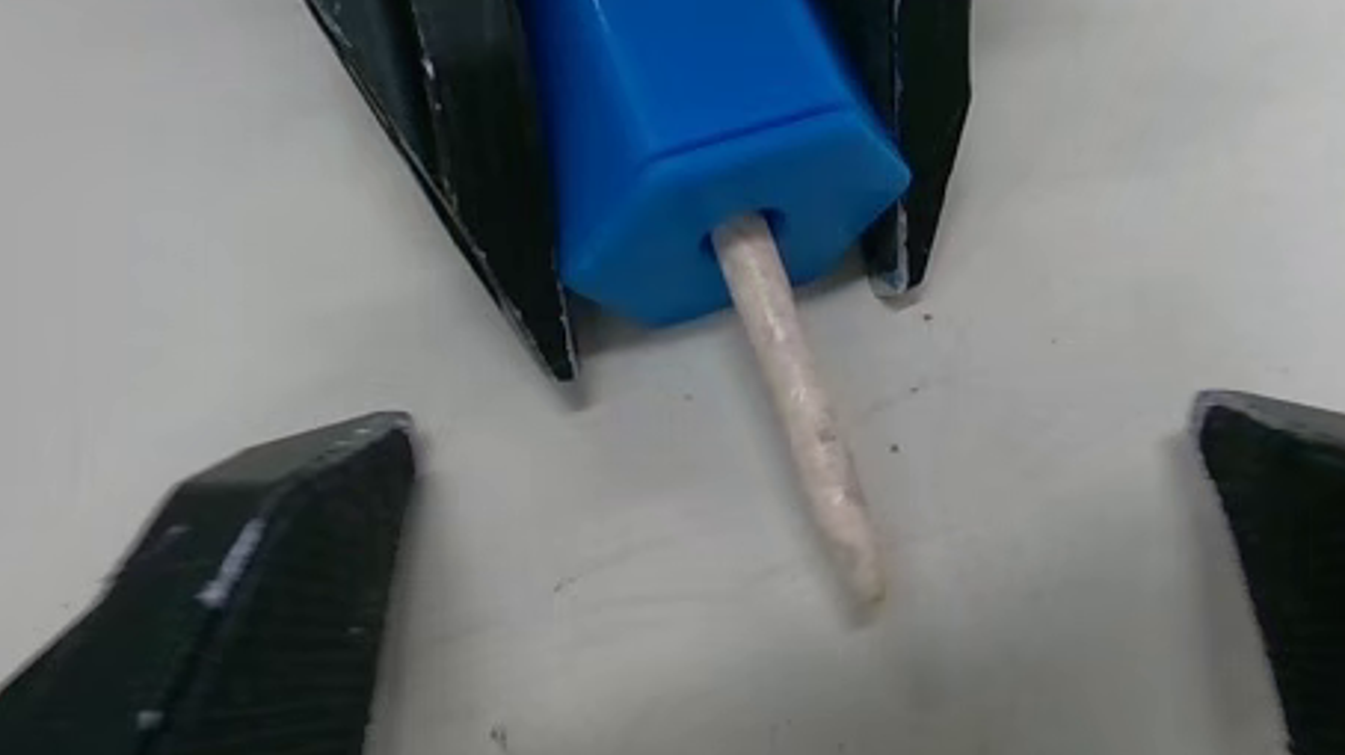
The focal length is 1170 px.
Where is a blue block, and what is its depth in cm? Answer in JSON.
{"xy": [700, 99], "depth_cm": 9.1}
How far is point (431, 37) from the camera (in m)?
0.093
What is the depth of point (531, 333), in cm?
10.1
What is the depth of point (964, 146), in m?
0.118
